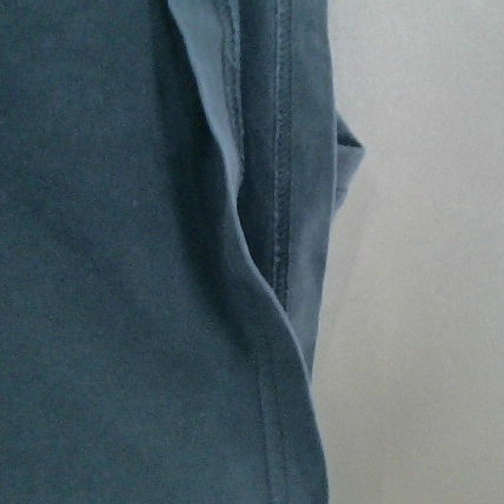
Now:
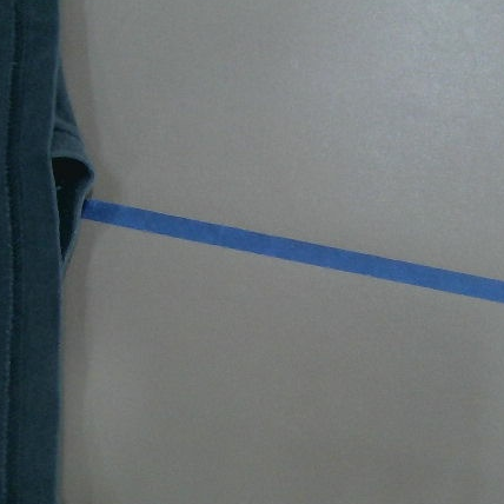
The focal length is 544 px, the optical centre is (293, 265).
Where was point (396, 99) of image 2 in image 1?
out of view
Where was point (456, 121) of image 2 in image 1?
out of view
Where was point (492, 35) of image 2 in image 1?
out of view
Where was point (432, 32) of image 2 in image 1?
out of view
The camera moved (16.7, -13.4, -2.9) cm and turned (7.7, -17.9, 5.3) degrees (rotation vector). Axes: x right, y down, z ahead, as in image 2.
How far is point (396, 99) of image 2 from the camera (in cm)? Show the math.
In image 1: out of view, so can't triangulate
Depth by eye ≈ 26.3 cm
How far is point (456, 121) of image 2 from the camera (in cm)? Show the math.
In image 1: out of view, so can't triangulate
Depth by eye ≈ 26.3 cm
